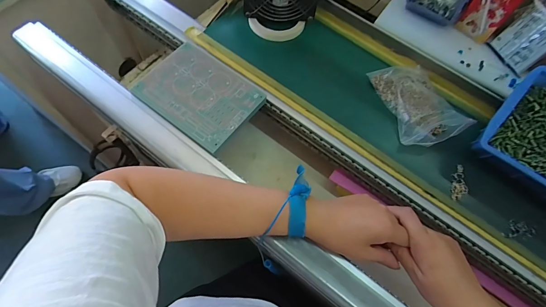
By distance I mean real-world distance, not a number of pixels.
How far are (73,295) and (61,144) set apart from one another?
1.48 meters

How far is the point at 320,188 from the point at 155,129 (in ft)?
0.95

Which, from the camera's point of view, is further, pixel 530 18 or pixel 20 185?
pixel 20 185

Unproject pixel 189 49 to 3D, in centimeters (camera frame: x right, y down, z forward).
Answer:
(-13.6, -17.1, 51.8)

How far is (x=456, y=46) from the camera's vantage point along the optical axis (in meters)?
0.63

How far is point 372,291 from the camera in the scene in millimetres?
384

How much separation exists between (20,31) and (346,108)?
1.810ft

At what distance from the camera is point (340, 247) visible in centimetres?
37.8

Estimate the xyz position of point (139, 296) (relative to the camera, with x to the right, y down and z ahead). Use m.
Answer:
(-0.099, 0.106, 0.234)

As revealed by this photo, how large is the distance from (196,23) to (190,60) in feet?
0.30

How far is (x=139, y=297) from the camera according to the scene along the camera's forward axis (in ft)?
0.77

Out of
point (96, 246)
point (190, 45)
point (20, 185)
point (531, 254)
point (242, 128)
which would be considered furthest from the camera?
point (20, 185)

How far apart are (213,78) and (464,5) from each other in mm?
527

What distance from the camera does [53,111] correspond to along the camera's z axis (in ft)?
2.39

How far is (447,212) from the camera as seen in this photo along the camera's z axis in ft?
1.40

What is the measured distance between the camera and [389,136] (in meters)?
0.48

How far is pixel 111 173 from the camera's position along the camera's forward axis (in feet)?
1.17

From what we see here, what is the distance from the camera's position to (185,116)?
1.524ft

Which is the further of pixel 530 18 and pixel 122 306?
pixel 530 18

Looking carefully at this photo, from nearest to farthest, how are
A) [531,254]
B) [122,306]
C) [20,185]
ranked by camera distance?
[122,306] → [531,254] → [20,185]

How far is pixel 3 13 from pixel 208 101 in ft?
1.41

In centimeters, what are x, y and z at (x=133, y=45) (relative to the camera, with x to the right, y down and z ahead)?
(-38.2, -29.5, 86.5)
